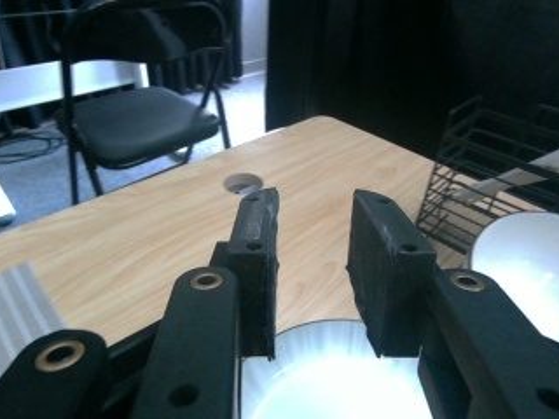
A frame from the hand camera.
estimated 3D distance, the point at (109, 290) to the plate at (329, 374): 20.3 centimetres
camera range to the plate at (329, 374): 26.4 centimetres
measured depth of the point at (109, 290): 33.4 centimetres
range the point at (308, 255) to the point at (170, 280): 13.5 centimetres
